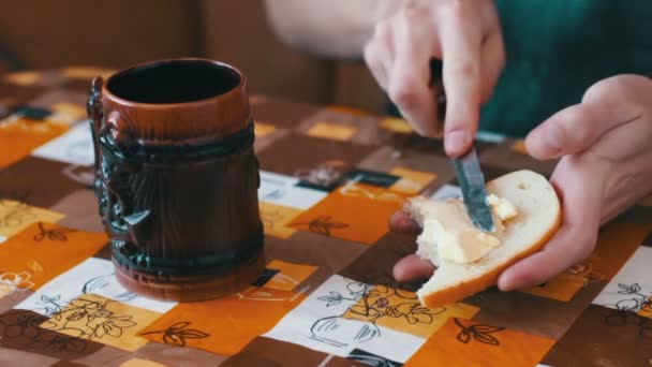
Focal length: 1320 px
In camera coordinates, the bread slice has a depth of 84.6cm.
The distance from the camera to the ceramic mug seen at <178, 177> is 80.0cm.
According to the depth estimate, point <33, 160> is 106.0cm from the camera.
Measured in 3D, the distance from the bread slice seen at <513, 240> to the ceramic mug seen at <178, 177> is 21.8cm.
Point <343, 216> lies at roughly 95.7cm from the camera.
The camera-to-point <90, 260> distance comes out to 89.8cm.
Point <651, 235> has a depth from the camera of 92.0cm.
